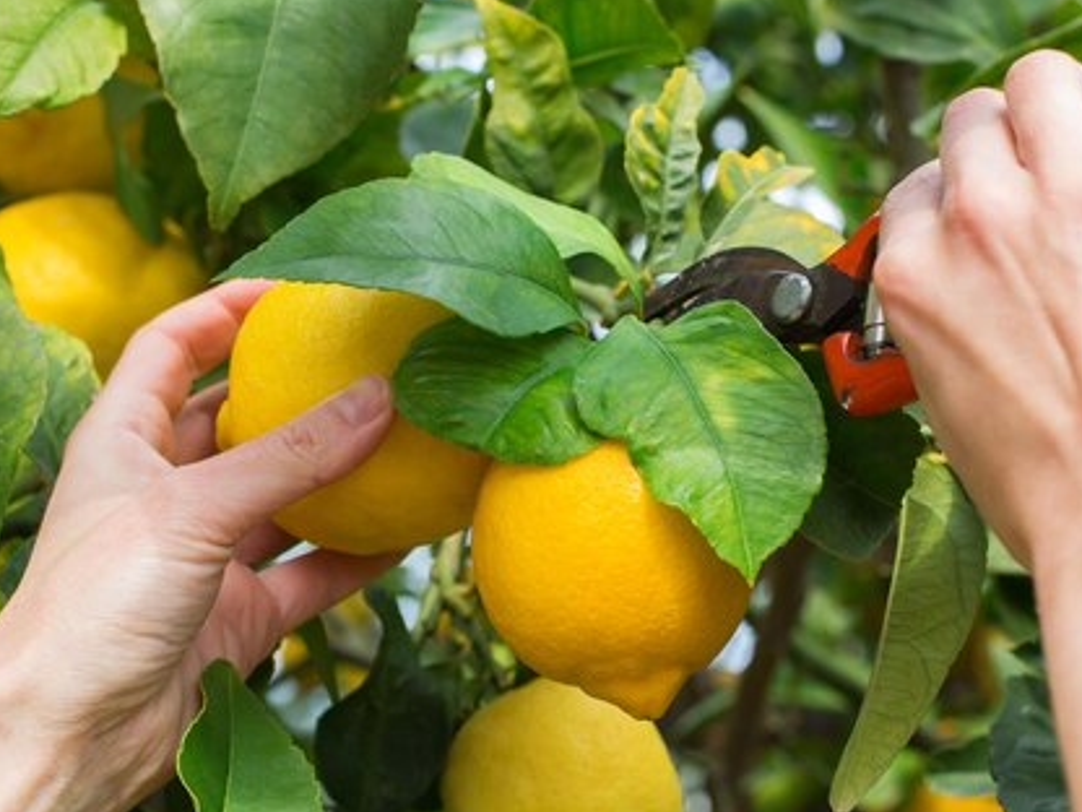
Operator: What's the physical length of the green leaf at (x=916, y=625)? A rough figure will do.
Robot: 0.09 metres.
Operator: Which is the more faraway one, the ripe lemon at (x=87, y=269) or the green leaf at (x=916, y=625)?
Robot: The ripe lemon.
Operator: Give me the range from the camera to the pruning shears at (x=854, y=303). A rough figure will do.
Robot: 0.69 metres.
